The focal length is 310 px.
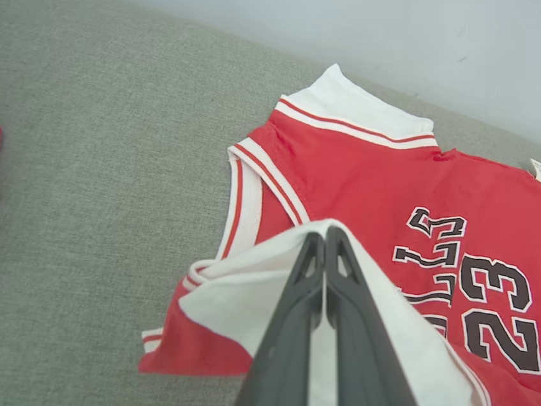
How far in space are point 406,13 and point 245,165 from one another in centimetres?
35.1

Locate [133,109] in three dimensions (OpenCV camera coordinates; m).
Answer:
(-0.099, -0.069, 0.246)

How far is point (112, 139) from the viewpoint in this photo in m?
0.23

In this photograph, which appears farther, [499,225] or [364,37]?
[364,37]

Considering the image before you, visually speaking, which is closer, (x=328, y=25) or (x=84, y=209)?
(x=84, y=209)

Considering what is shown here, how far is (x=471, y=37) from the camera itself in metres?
0.41

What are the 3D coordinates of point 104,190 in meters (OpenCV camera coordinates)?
(-0.102, -0.008, 0.210)

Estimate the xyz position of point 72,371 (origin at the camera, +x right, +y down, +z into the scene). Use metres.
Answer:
(-0.098, 0.084, 0.167)

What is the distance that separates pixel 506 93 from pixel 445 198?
0.38m

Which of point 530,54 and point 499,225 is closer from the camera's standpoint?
point 499,225

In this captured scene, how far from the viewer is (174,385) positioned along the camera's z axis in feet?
0.56

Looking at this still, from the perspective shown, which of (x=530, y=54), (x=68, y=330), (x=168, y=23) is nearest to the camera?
(x=68, y=330)

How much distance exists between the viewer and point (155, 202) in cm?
21.2

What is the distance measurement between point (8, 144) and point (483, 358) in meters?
0.35

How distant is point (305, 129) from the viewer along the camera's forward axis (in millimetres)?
255

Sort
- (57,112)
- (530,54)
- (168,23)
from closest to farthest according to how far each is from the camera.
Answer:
(57,112) < (168,23) < (530,54)

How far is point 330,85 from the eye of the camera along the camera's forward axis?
31.2cm

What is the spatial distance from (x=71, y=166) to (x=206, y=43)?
16.9 cm

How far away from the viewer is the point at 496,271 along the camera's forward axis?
0.779ft

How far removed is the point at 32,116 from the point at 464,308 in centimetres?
33.4

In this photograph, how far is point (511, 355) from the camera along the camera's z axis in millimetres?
208

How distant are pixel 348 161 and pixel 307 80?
113 millimetres

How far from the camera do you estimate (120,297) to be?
18.4 cm
